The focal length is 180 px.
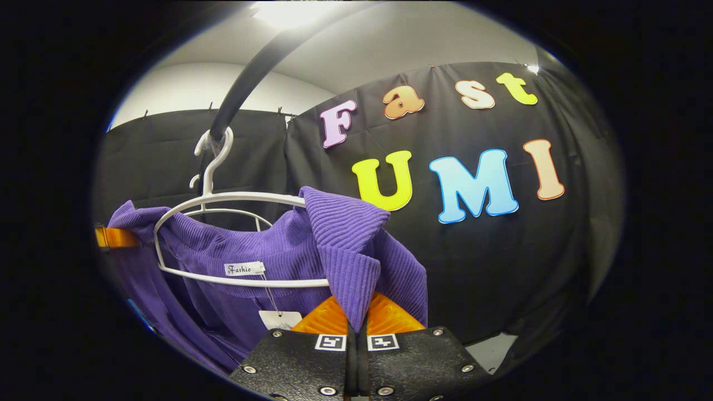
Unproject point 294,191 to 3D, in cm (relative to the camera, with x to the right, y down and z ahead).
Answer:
(-42.4, -9.9, 114.1)

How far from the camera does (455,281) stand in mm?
658

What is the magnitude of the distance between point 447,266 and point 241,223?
4.531ft

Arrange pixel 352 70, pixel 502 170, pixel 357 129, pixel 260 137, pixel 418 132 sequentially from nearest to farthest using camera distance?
pixel 502 170, pixel 418 132, pixel 357 129, pixel 260 137, pixel 352 70

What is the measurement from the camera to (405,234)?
79.4 cm

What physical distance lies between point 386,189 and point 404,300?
29.59 inches

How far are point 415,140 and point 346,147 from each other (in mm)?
398

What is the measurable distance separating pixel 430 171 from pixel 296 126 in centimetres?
104.7

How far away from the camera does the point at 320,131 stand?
1062 mm

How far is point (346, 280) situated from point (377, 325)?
0.04 m

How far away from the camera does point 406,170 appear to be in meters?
0.80

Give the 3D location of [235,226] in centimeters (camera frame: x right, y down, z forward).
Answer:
(-94.2, 19.2, 112.9)

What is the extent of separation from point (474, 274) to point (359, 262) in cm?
79.8

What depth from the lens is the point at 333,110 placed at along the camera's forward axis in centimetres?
100.7

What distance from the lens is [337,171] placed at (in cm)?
99.7

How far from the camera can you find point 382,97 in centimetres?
84.6

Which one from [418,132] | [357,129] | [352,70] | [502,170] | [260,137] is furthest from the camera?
[352,70]

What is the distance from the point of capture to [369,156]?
2.947 ft

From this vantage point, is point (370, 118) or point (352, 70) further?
point (352, 70)

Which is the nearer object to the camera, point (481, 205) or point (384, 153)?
point (481, 205)

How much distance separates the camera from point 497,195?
575mm

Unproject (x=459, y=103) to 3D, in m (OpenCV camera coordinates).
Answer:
(0.494, -0.557, 0.632)

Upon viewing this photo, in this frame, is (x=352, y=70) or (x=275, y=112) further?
(x=352, y=70)
